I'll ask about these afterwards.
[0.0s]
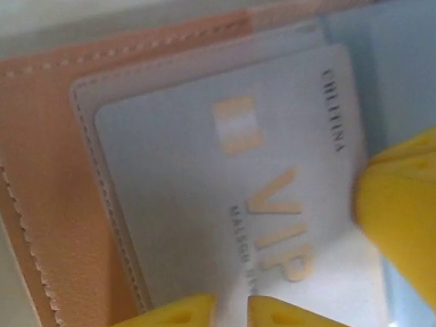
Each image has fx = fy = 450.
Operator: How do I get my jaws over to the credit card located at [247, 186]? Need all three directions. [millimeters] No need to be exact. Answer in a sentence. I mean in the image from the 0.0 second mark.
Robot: The fingertips need to go 3 millimetres right, 22 millimetres up and 16 millimetres forward.
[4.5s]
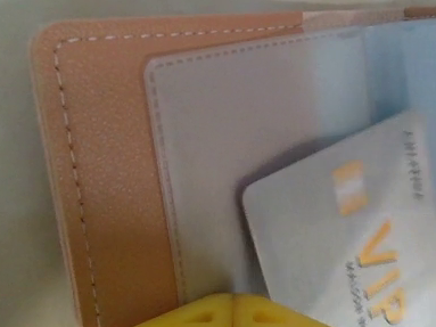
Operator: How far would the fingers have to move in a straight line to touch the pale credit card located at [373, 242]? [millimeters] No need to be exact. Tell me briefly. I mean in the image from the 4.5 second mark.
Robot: Around 37 millimetres to the pale credit card located at [373, 242].
